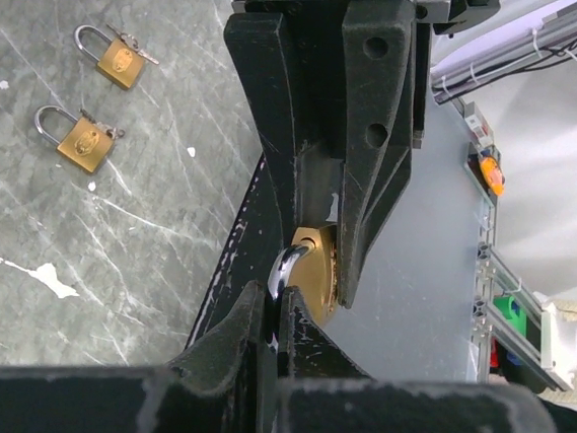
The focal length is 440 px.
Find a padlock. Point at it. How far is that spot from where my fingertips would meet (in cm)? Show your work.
Where the fingertips would meet: at (278, 292), depth ≈ 14.9 cm
Padlock: at (86, 144), depth ≈ 35.0 cm
Forward = object depth - fingertip depth = 35.0 - 14.9 = 20.1 cm
Right of the fingertips ≈ -16.2 cm
Down from the fingertips ≈ -9.5 cm
Distance = sqrt(forward^2 + right^2 + down^2) = sqrt(20.1^2 + (-16.2)^2 + (-9.5)^2) = 27.5 cm
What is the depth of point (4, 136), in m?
0.320
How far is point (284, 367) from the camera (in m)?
0.082
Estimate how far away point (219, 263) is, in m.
0.431
